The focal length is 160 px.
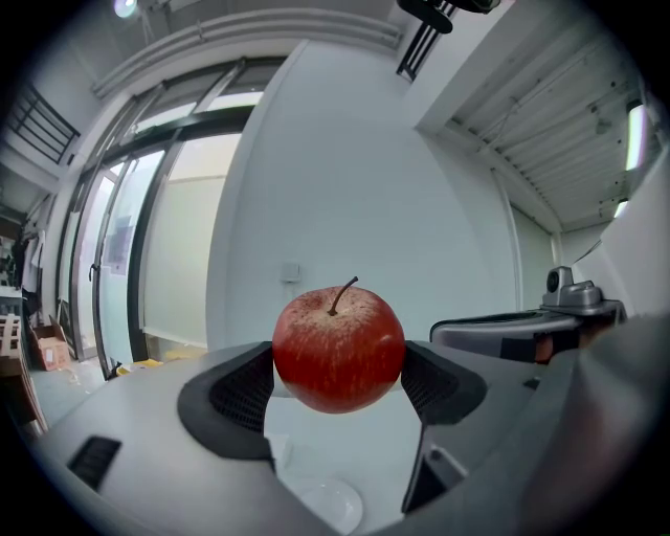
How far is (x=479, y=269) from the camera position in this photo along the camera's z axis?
34.79 inches

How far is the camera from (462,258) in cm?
85.3

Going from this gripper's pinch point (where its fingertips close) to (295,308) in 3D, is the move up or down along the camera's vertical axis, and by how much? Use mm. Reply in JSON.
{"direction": "up", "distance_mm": 31}

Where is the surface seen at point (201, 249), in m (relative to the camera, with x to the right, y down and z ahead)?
(-0.919, -0.113, 0.877)

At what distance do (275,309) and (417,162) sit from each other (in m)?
1.204

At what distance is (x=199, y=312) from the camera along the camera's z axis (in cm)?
83.0

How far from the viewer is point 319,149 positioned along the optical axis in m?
0.755

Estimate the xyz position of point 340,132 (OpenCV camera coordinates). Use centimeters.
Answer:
(2.2, -82.0, 79.7)

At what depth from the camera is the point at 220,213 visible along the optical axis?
23.72 inches

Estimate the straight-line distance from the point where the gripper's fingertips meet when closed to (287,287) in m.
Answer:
0.581

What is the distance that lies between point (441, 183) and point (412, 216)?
42.1 centimetres

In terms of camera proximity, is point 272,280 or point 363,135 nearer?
point 272,280

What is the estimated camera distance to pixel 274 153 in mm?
705

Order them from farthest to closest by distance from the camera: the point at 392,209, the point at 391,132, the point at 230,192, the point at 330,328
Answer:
1. the point at 391,132
2. the point at 392,209
3. the point at 230,192
4. the point at 330,328

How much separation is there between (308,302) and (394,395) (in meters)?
0.703

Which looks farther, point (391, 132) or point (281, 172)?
point (391, 132)

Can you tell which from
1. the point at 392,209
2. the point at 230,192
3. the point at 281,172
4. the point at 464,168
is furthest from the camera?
the point at 464,168

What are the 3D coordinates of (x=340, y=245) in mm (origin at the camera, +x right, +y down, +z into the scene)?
(16, -95, 711)

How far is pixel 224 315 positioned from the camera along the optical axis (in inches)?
22.44

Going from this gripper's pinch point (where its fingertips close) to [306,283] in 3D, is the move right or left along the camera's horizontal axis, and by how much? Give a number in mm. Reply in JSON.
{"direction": "left", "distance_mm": 140}

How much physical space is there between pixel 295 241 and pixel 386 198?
528 millimetres

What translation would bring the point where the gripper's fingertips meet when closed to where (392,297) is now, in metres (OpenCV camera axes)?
(0.253, 0.097, 0.613)

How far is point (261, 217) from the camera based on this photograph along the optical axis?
659 mm

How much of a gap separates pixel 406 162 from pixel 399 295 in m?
0.829

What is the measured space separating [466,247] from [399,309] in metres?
0.665

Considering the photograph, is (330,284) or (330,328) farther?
(330,284)

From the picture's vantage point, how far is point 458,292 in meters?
0.810
